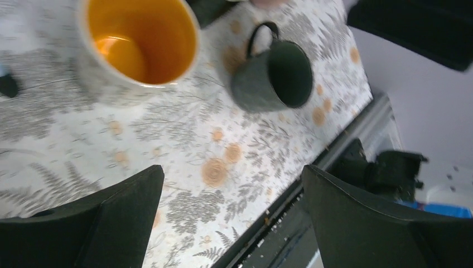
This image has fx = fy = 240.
to line up with the gripper, the mug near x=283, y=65 should go in the frame to the left.
As seen in the photo, from the gripper the handle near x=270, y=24 is off to the right.
The mug is the target; the vertical direction the handle needs to travel in the image is down.
